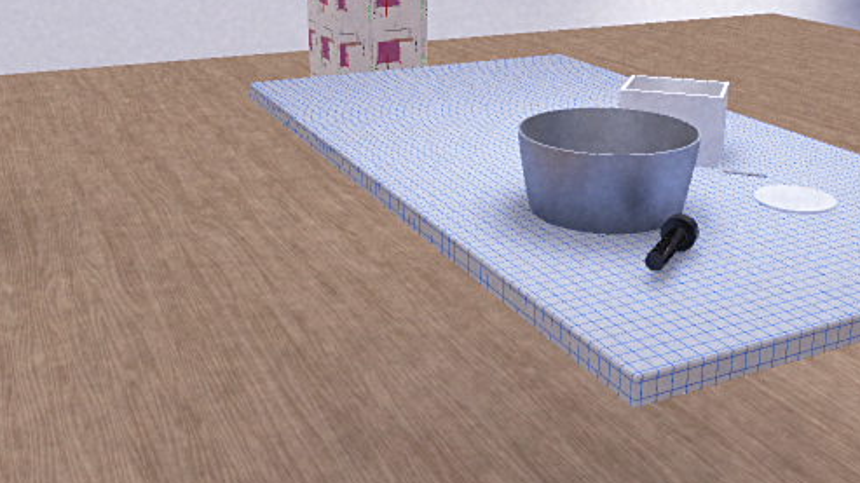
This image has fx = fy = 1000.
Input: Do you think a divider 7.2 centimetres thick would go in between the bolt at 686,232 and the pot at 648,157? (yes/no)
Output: no
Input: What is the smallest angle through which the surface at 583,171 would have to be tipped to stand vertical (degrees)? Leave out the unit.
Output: 8
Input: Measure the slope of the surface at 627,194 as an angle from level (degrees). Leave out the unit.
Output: 80
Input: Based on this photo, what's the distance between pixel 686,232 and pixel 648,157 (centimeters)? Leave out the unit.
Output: 8.9
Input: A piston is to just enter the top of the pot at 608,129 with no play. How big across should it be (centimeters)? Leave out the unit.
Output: 20.5
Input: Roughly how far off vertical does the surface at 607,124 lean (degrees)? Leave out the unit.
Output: 8
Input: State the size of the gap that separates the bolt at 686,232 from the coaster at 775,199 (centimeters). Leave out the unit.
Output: 17.1
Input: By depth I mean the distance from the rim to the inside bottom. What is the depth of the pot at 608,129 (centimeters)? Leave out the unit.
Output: 9.0
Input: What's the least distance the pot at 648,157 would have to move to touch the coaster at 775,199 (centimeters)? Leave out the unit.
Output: 9.4
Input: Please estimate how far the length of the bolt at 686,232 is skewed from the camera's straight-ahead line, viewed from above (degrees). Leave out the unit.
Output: 30
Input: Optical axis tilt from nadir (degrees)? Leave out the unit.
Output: 68
